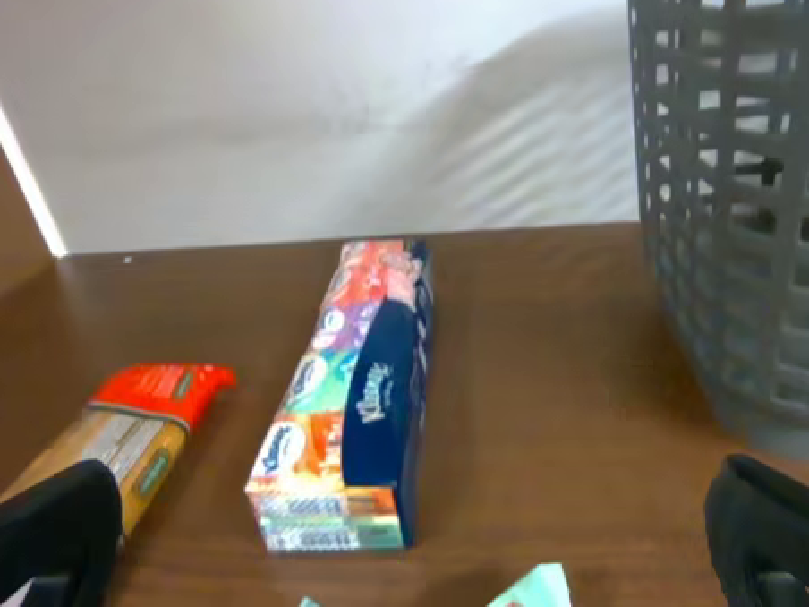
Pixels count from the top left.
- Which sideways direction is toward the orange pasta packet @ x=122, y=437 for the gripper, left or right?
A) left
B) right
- A
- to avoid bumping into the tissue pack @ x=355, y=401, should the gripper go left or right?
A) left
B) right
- B
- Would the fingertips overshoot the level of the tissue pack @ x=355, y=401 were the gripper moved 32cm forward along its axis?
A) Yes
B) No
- A
